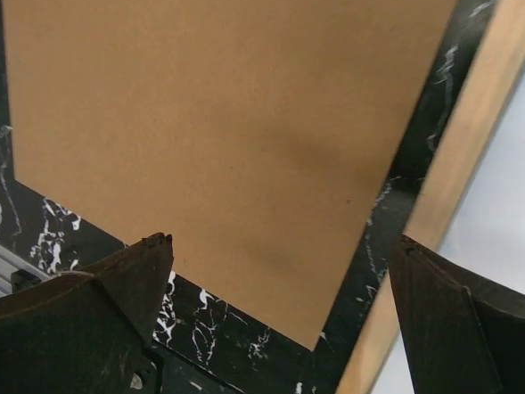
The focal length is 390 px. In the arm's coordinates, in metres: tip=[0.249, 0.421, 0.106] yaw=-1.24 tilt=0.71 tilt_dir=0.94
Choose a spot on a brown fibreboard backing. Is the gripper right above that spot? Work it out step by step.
Brown fibreboard backing: at (214, 95)
Spot straight below the gripper: (346, 187)
Error right in the picture ≈ -0.086 m
Error up in the picture ≈ 0.049 m
Picture right, in the arm's axes = (cos(yaw), sin(yaw)) = (cos(-1.24), sin(-1.24)) = (0.325, -0.946)
Picture up, in the arm's axes = (-sin(yaw), cos(yaw)) = (0.946, 0.325)
Move = error right × picture right + error up × picture up = -0.086 × (0.325, -0.946) + 0.049 × (0.946, 0.325) = (0.018, 0.097) m
Target = tip + move = (0.249, 0.421) + (0.018, 0.097) = (0.267, 0.518) m
Length of the move = √(0.018² + 0.097²) = 0.099 m
Lined up (within 0.02 m)? 0.099 ≥ 0.02, so no
